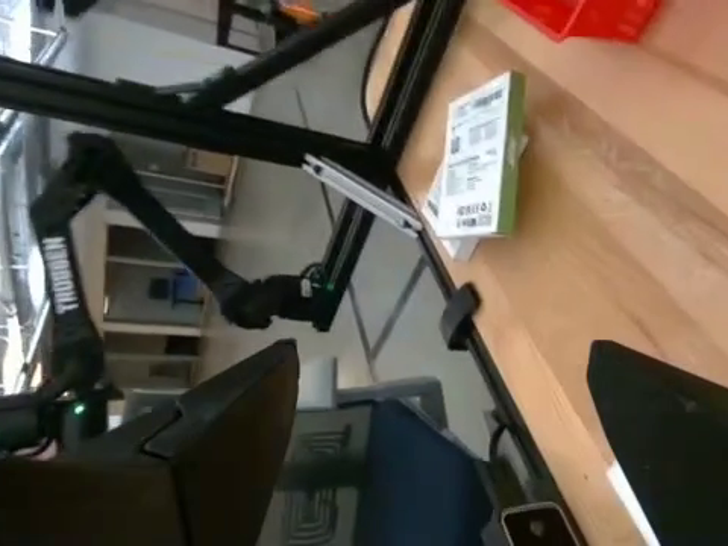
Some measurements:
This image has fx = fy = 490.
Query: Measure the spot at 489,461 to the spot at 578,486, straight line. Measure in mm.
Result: Around 60 mm, point to point.
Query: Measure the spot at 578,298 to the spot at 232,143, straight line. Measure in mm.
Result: Around 375 mm, point to point.
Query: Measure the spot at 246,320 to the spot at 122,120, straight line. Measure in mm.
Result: Around 286 mm, point to point.
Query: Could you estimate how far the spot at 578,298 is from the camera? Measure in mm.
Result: Somewhere near 302 mm.
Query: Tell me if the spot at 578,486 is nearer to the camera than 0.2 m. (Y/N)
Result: N
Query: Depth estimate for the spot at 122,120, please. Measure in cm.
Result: Close to 48.2 cm.
